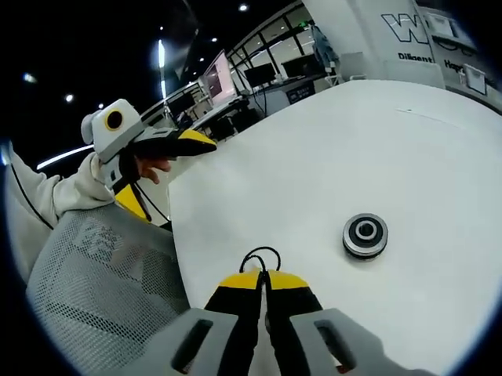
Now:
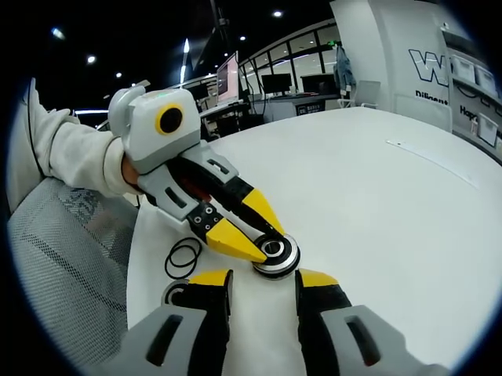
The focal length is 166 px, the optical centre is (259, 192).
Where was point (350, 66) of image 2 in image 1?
[328, 43]
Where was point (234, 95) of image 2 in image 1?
[231, 93]
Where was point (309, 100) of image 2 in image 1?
[297, 84]
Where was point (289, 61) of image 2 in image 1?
[265, 51]
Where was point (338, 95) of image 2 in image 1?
[324, 73]
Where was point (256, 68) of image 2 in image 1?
[235, 65]
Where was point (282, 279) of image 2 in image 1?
[376, 256]
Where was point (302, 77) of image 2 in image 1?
[283, 64]
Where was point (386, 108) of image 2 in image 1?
[375, 76]
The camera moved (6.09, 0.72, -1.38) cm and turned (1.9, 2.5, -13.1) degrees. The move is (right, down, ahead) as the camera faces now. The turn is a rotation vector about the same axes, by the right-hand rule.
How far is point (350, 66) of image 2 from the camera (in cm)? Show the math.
Match in image 1: (328, 43)
Lens distortion: too large to triangulate
Depth: about 154.3 cm
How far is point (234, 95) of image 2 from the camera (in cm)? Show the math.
Match in image 1: (231, 93)
Lens distortion: too large to triangulate
Depth: about 64.4 cm
